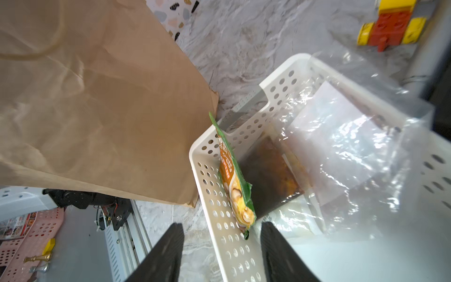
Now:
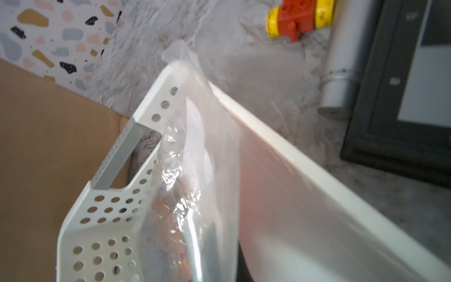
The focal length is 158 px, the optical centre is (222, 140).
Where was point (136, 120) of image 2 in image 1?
[262, 88]
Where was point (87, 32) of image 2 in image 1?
[169, 16]
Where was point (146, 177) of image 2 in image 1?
[245, 130]
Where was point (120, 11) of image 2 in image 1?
[197, 1]
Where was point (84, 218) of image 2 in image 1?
[204, 146]
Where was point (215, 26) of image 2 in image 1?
[302, 28]
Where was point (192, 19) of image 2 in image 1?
[278, 20]
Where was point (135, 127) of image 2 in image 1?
[260, 92]
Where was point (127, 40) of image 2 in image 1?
[207, 28]
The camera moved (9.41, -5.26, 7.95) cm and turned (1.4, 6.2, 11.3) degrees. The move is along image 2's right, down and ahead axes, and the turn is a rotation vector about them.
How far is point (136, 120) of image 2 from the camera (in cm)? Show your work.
Match in image 1: (262, 88)
Lens distortion: small
Corrected for the turn = (262, 88) rotated by (-1.4, -6.2, -11.3) degrees = (234, 88)
Disparity in x = 234 - 136 = 98 px
Pixels from centre = 234 - 222 = 12 px
Depth = (focal length * move right - pixels from centre * move ahead) / disparity = (158 * 9.41 - 12 * 7.95) / 98 = (1486.78 - 95.4) / 98 = 1391.38 / 98 = 14.2 cm
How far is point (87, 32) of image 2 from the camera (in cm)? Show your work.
Match in image 1: (169, 16)
Lens distortion: small, but non-square pixels can throw off triangulation
Estimated depth ≈ 53.4 cm
